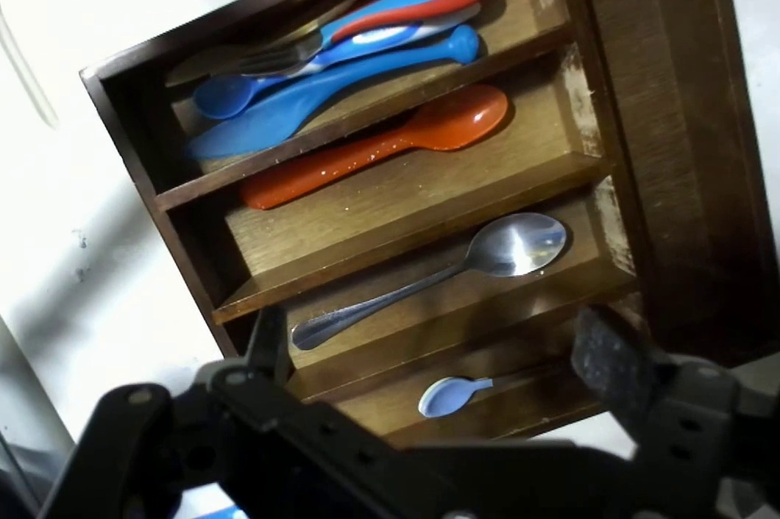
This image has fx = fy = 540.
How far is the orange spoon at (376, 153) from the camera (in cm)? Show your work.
Physical size ≈ 16.0 cm
Edges: (249, 207), (508, 99)
Size in pixels = √((508 - 249)² + (207 - 99)²) = 281 px
Distance from the camera = focal length · physical size / size in pixels = 540 · 16.0 / 281 = 30.7 cm
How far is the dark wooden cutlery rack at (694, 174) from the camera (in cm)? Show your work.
Physical size ≈ 31.9 cm
Edges: (169, 248), (757, 154)
Size in pixels = √((757 - 169)² + (248 - 154)²) = 595 px
Distance from the camera = focal length · physical size / size in pixels = 540 · 31.9 / 595 = 29.0 cm
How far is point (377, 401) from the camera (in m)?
0.363
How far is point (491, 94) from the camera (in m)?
0.300
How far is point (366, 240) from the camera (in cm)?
32.5
